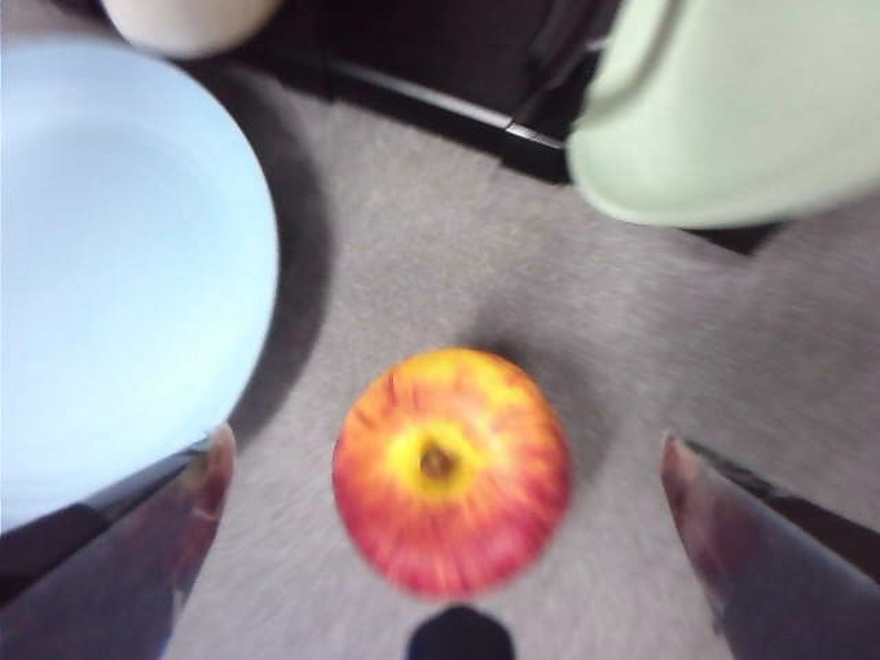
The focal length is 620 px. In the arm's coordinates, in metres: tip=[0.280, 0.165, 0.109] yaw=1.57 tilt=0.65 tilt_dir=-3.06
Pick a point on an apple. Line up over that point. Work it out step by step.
Apple: at (453, 469)
Going straight down, the gripper lands at: (457, 458)
Error right in the image ≈ -0.001 m
Error up in the image ≈ -0.002 m
Image right, in the arm's axes = (cos(yaw), sin(yaw)) = (cos(1.57), sin(1.57)) = (0.001, 1.000)
Image up, in the arm's axes = (-sin(yaw), cos(yaw)) = (-1.000, 0.001)
Move = error right × image right + error up × image up = -0.001 × (0.001, 1.000) + (-0.002) × (-1.000, 0.001) = (0.002, -0.001) m
Target = tip + move = (0.280, 0.165) + (0.002, -0.001) = (0.282, 0.164) m
Distance to move = √(0.002² + (-0.001)²) = 0.002 m
Lined up before moving (within 0.02 m)? 0.002 < 0.02, so yes
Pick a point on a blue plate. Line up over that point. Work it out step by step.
Blue plate: at (117, 263)
Going straight down, the gripper lands at: (457, 458)
Error right in the image ≈ -0.136 m
Error up in the image ≈ 0.080 m
Image right, in the arm's axes = (cos(yaw), sin(yaw)) = (cos(1.57), sin(1.57)) = (0.001, 1.000)
Image up, in the arm's axes = (-sin(yaw), cos(yaw)) = (-1.000, 0.001)
Move = error right × image right + error up × image up = -0.136 × (0.001, 1.000) + 0.080 × (-1.000, 0.001) = (-0.080, -0.136) m
Target = tip + move = (0.280, 0.165) + (-0.080, -0.136) = (0.200, 0.029) m
Distance to move = √((-0.080)² + (-0.136)²) = 0.158 m
Lined up before moving (within 0.02 m)? 0.158 ≥ 0.02, so no
